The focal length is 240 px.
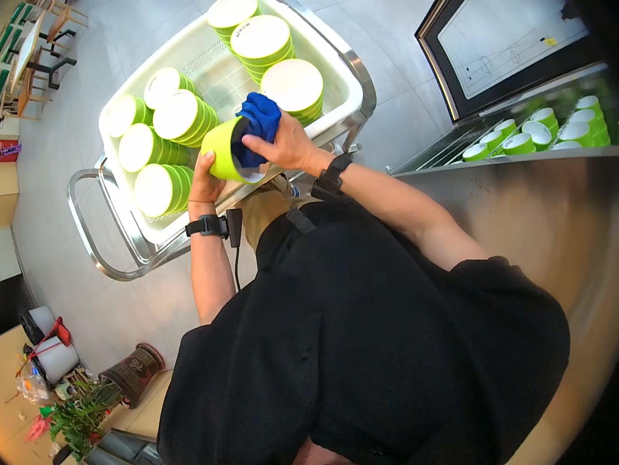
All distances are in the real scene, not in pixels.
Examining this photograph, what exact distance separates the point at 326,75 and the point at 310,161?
0.219 m

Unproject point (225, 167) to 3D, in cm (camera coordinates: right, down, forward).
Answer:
(-11.7, -9.2, 31.1)

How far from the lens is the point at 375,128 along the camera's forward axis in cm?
113.7

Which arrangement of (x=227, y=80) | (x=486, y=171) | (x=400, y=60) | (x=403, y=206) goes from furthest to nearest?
(x=400, y=60) → (x=486, y=171) → (x=227, y=80) → (x=403, y=206)

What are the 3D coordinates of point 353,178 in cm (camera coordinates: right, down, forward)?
(6.5, -7.7, 33.3)

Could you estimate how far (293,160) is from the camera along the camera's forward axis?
34.6cm

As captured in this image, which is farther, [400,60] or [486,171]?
[400,60]

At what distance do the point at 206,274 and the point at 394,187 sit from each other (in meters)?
0.309

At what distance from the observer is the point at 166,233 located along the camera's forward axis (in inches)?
16.73

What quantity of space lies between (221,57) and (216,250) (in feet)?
1.705

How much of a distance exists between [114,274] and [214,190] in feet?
1.526

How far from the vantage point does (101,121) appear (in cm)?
37.5

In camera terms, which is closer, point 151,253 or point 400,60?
point 151,253

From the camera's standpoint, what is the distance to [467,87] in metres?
0.738

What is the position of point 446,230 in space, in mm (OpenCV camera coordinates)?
(166, -2, 251)

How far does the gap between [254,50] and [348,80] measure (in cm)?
18.0

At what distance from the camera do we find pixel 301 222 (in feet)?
1.328

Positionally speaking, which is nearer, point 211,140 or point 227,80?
point 211,140

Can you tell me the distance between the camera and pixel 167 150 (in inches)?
17.16

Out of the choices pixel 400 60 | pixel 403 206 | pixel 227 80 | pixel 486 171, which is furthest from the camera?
pixel 400 60

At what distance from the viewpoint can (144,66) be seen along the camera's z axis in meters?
0.349

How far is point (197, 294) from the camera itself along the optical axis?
0.343 metres

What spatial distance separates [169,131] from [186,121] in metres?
0.043
